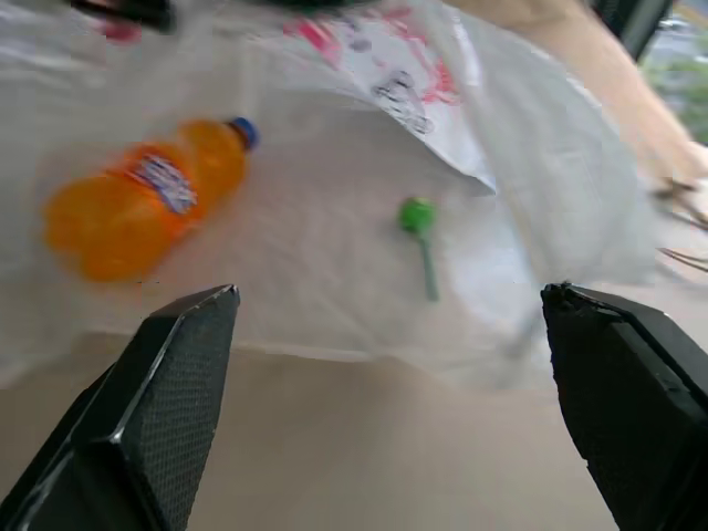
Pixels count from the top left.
the green lollipop located at [416, 218] depth from viewpoint: 27 cm
Distance (the orange soda bottle located at [145, 204], pixel [141, 469]): 19 cm
the orange soda bottle located at [145, 204] rearward offset from pixel [633, 366]: 16 cm
